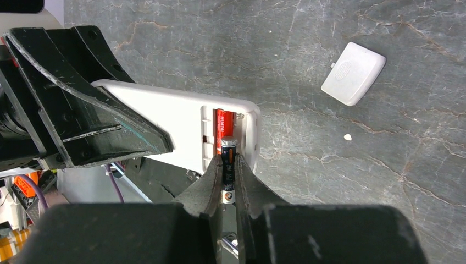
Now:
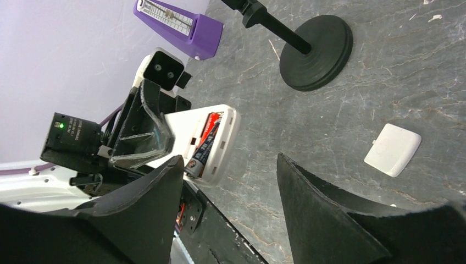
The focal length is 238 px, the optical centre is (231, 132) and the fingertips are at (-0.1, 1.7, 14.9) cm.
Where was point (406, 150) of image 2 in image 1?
[367, 76]
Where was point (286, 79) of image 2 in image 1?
out of view
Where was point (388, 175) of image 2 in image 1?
[346, 104]
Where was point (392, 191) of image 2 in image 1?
[348, 121]
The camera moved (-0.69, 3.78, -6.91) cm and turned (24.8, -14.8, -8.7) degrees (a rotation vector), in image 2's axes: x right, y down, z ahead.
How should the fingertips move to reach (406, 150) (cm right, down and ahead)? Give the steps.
Same point in image 1: (367, 76)
Lens distortion: small
Corrected for the turn = (367, 76) rotated by (-24.8, 14.8, 8.7) degrees = (469, 212)
Shift in x = 469 - 406 = 63 px
Pixels from centre = 469 - 231 = 238 px
Depth = (focal length × move right - pixels from centre × move ahead) / shift = (238 × (-0.69) - 238 × (-6.91)) / 63 = (-164.22 - (-1644.58)) / 63 = 1480.36 / 63 = 23.5 cm
Right of the camera ≈ 17.5 cm
Down from the camera ≈ 1.8 cm
From the fingertips = (right, down, depth) - fingertips = (17.5, 1.8, 23.5) - (-0.1, 1.7, 14.9) = (17.6, 0.1, 8.6) cm
Between the fingers? no
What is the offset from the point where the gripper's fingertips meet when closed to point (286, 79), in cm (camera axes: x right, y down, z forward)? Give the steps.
Same point in image 1: out of view, so can't triangulate
Depth by eye ≈ 36.9 cm
Right of the camera = (x - centre x) × depth / focal length = (286 - 231) × 36.9 / 238 = 8.5 cm
Down from the camera = (y - centre y) × depth / focal length = (79 - 132) × 36.9 / 238 = -8.2 cm
From the fingertips = (right, down, depth) - fingertips = (8.5, -8.2, 36.9) - (-0.1, 1.7, 14.9) = (8.6, -9.9, 22.0) cm
Between the fingers? no
